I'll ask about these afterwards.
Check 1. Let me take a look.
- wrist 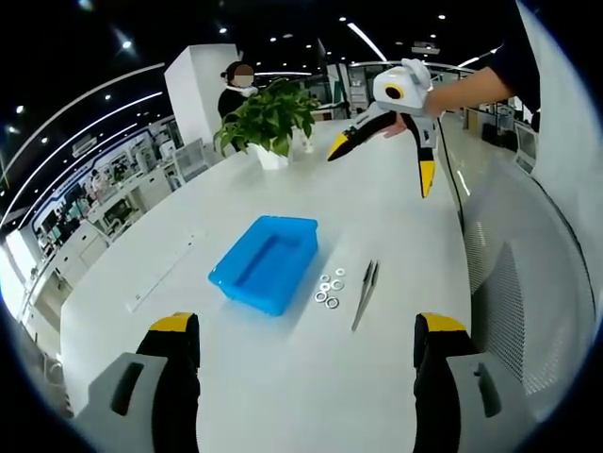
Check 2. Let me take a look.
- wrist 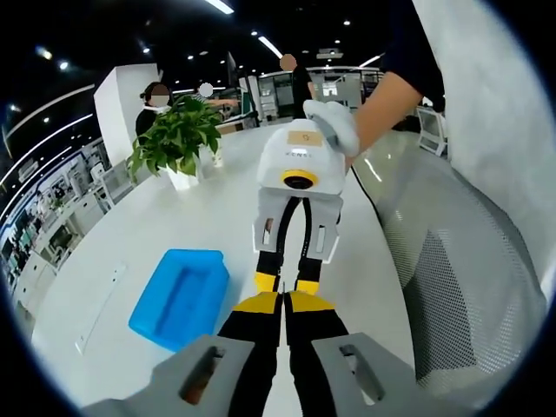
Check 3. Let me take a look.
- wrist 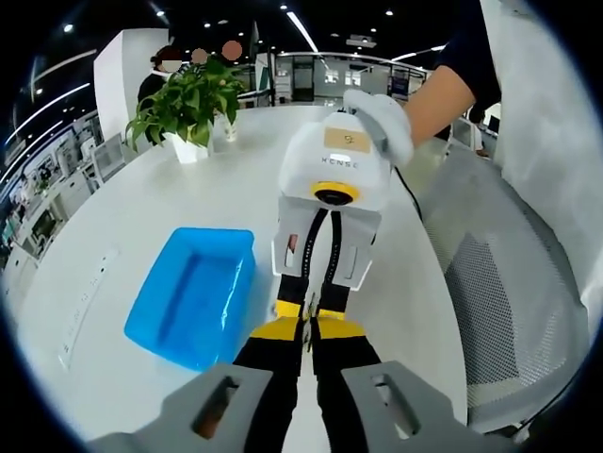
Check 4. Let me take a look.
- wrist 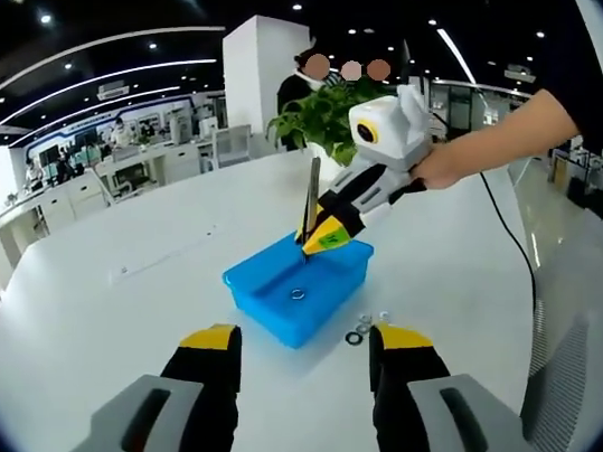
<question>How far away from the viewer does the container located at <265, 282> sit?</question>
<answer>33cm</answer>
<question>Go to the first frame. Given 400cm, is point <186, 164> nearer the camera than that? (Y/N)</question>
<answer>Y</answer>
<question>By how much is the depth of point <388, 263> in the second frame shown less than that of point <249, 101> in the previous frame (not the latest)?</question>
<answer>230cm</answer>
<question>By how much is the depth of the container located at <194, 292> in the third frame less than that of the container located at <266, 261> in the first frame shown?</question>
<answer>13cm</answer>
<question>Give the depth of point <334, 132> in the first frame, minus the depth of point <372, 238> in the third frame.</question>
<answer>100cm</answer>
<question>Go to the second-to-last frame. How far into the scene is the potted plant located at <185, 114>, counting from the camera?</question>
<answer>40cm</answer>
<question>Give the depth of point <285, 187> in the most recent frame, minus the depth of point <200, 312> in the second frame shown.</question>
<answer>55cm</answer>
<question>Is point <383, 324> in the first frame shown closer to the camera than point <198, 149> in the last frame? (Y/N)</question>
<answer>Y</answer>
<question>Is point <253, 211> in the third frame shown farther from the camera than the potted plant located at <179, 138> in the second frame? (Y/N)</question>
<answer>N</answer>
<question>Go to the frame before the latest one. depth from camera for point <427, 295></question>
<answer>21cm</answer>
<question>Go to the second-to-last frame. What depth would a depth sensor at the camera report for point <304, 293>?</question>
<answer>15cm</answer>
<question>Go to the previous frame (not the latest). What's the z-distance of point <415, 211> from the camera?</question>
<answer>35cm</answer>
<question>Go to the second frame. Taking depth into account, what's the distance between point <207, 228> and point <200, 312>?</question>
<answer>25cm</answer>
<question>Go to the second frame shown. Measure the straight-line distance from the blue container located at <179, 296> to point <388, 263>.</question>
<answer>35cm</answer>
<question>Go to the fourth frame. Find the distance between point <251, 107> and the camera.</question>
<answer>302cm</answer>
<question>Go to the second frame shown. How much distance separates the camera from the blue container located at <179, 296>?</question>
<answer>25cm</answer>
